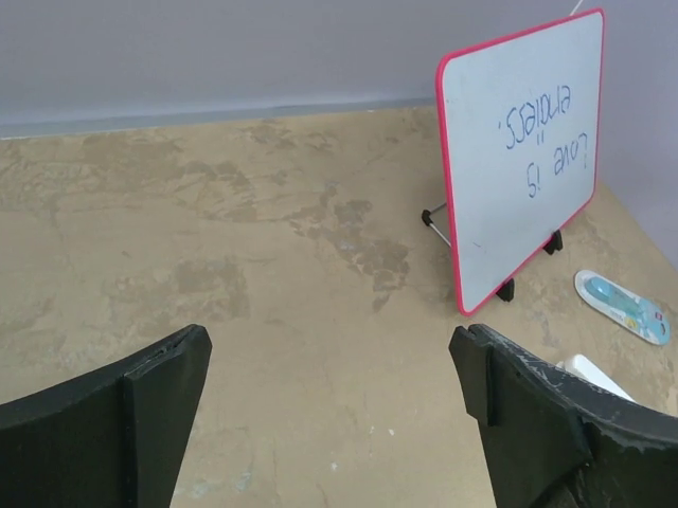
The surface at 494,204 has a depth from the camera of 21.0 in.
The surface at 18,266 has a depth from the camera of 18.4 in.
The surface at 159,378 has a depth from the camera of 4.4 in.
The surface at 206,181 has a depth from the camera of 23.1 in.
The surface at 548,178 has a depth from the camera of 24.5 in.
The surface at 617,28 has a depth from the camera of 29.8 in.
